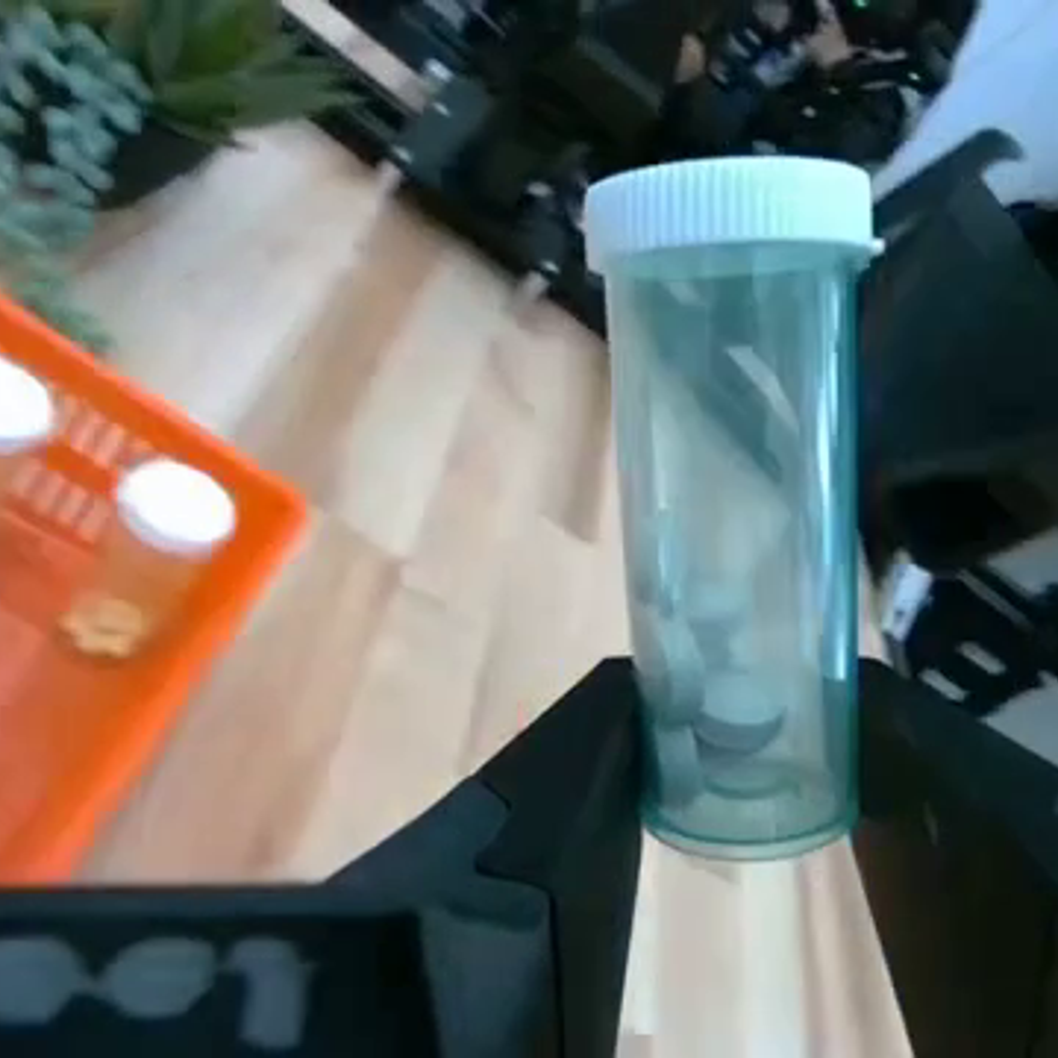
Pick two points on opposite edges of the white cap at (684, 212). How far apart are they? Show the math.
Real size ≈ 2.5 cm
Edge pixels: (582, 218), (870, 203)
Apparent size = √((870 - 582)² + (218 - 203)²) = 288 px
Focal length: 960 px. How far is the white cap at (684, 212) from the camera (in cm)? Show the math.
Depth = focal length × real size / apparent size = 960 × 2.5 / 288 = 8.3 cm
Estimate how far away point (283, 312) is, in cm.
43.1
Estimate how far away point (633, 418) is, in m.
0.087
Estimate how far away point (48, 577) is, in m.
0.275
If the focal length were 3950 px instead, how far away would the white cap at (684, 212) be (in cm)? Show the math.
Depth = focal length × real size / apparent size = 3950 × 2.5 / 288 = 34.3 cm
